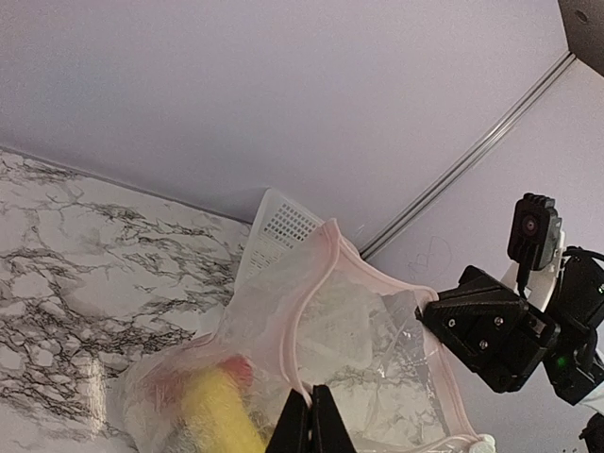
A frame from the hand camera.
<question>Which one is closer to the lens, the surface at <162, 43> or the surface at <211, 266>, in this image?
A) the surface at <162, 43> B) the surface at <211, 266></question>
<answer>A)</answer>
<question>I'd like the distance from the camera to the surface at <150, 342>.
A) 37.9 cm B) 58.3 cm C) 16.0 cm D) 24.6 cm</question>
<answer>A)</answer>
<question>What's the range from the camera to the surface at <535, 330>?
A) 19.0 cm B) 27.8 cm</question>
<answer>A)</answer>
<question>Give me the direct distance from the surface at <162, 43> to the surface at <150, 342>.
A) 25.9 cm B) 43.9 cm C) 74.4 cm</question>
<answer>B)</answer>
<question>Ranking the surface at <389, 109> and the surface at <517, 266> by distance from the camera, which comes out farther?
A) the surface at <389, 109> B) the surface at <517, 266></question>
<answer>A)</answer>
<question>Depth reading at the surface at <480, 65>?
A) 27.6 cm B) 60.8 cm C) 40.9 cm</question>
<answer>B)</answer>
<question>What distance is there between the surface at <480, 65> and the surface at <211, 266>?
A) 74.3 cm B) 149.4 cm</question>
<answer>A)</answer>
